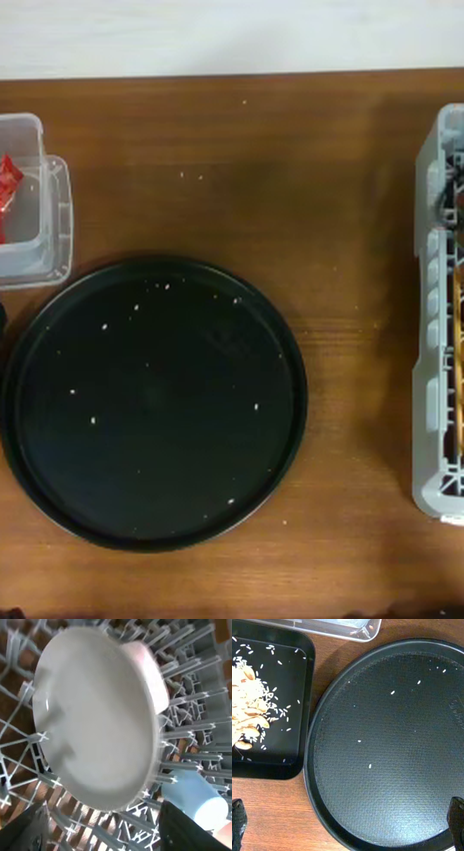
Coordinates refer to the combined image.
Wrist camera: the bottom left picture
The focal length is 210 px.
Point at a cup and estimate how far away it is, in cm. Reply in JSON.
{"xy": [196, 803], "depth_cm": 30.5}
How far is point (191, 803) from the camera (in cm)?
31.1
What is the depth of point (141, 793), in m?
0.189
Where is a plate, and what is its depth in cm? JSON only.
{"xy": [96, 715], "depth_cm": 22.9}
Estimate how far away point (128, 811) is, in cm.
34.7
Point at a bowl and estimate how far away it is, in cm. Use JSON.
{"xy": [150, 671], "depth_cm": 24.9}
